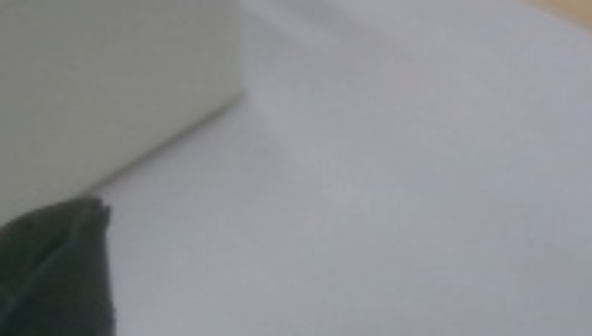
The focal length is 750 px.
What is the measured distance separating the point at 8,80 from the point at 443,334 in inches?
6.35

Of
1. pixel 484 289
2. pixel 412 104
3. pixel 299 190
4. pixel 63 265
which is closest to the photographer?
pixel 63 265

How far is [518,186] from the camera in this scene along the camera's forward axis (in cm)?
28.5

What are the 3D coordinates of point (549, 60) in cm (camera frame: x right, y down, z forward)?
(11.8, -5.0, 34.2)

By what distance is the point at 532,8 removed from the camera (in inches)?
14.66

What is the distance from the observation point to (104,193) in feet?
0.967

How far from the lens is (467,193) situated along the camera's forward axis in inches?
11.18

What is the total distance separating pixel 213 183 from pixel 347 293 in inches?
2.91

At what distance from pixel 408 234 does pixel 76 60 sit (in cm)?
13.1

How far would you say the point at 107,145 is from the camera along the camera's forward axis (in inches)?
11.15

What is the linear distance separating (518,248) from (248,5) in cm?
19.4

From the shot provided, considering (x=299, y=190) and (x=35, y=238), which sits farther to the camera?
(x=299, y=190)

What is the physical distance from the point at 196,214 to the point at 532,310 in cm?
12.7

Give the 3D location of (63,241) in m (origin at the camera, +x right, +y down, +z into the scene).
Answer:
(-0.025, 0.008, 0.083)

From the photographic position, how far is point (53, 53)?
0.805 ft

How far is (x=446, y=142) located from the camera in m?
0.305

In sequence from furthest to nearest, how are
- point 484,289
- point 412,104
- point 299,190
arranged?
point 412,104, point 299,190, point 484,289

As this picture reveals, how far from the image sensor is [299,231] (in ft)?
0.907

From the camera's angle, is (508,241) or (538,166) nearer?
(508,241)

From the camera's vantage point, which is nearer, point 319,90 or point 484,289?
point 484,289

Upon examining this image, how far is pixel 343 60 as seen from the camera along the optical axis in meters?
0.347

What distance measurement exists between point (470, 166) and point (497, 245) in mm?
40

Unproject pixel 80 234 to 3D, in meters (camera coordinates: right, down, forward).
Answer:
(-0.024, 0.008, 0.086)
